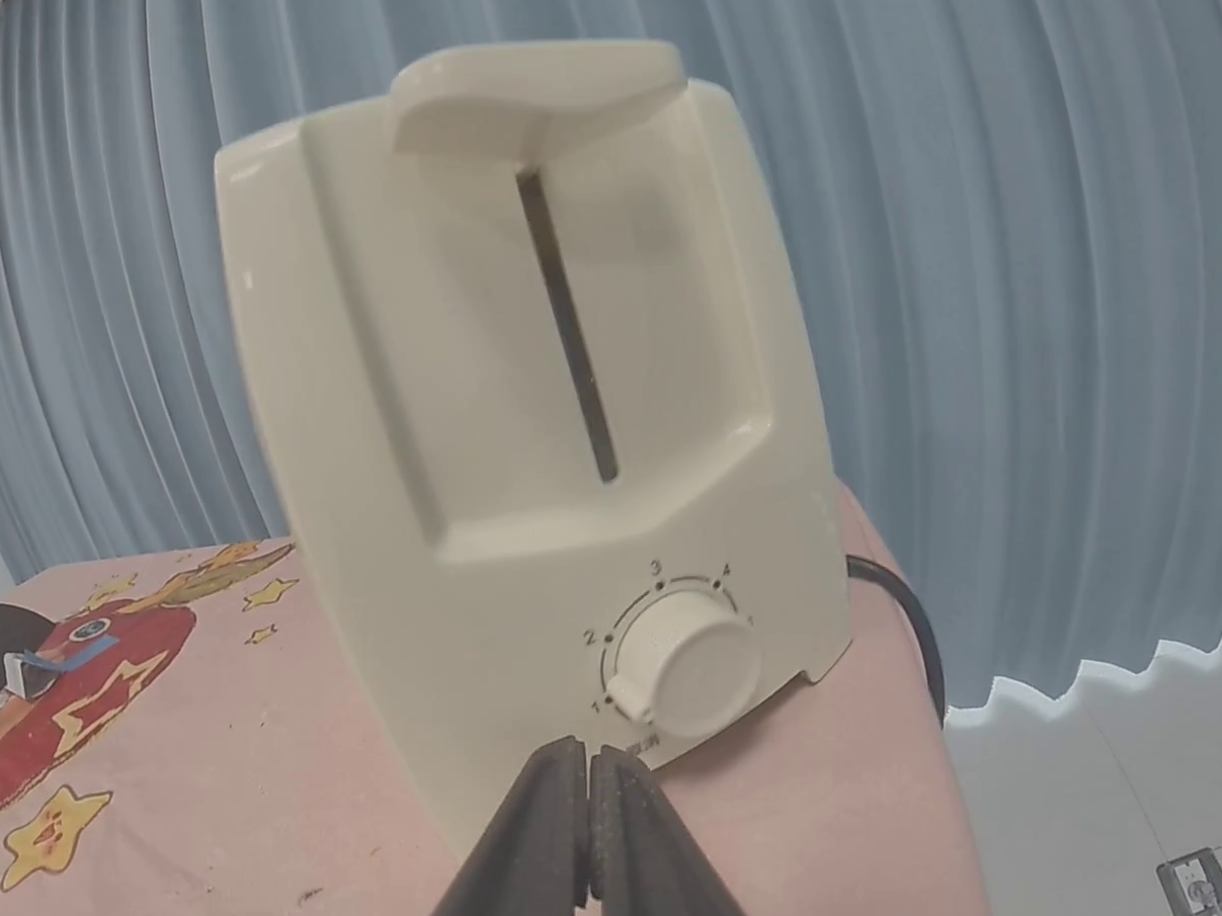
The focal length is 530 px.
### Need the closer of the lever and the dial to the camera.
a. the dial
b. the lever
b

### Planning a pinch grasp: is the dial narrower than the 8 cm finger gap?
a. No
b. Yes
b

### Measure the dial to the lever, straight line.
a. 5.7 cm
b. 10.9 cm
b

